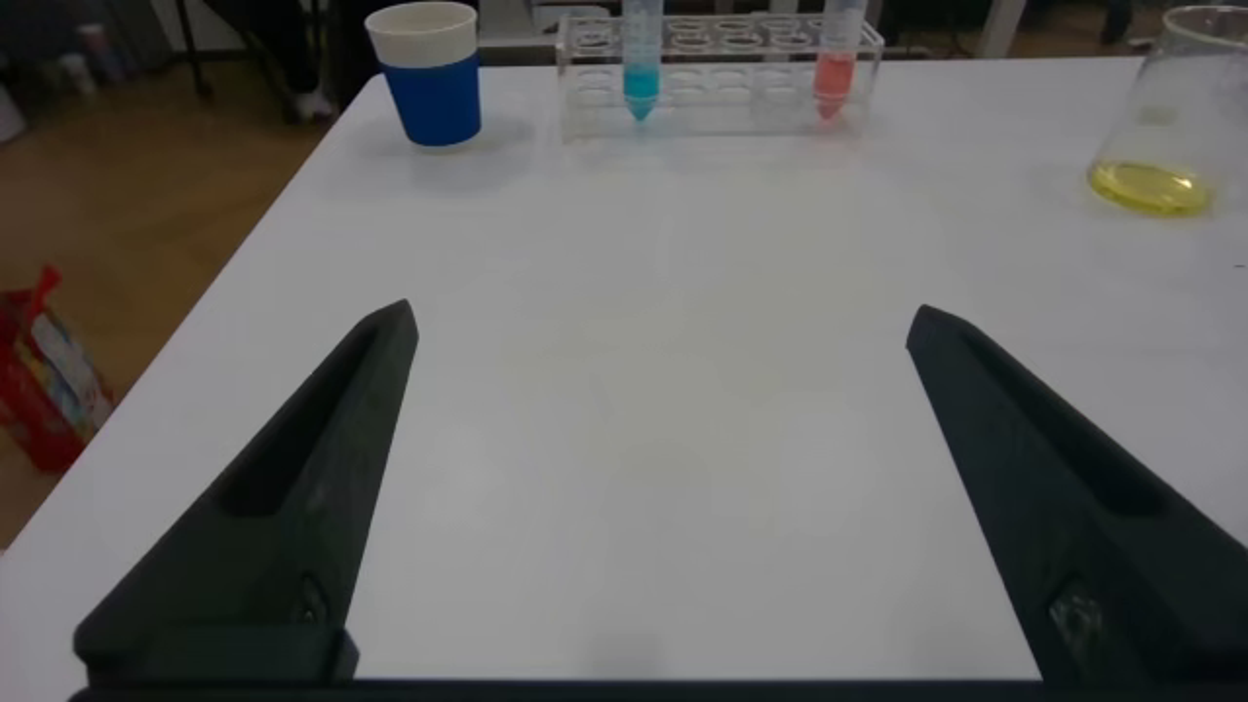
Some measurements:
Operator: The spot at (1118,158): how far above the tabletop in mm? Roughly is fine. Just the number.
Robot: 28
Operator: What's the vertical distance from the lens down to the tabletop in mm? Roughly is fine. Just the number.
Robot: 226
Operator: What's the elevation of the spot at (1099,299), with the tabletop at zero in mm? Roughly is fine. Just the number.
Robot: 0
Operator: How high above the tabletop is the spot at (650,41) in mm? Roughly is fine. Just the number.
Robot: 72
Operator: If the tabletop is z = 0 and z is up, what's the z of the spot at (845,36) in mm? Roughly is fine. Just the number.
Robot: 73
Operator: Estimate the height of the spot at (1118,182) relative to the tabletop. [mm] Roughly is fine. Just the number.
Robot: 15
